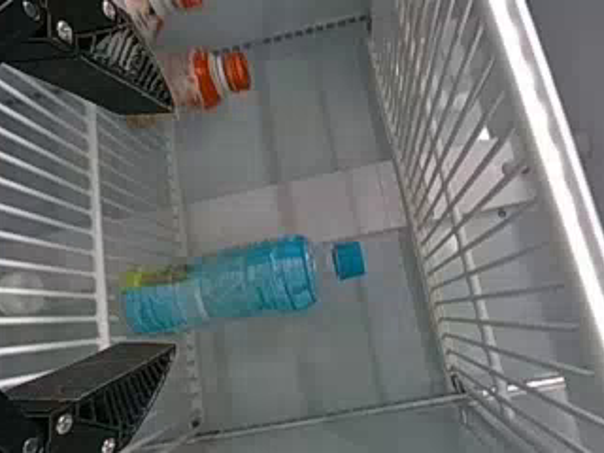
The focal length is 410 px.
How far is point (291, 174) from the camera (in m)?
0.52
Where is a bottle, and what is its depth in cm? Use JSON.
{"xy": [251, 280], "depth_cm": 32.7}
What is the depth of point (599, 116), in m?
0.41
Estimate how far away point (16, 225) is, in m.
0.53
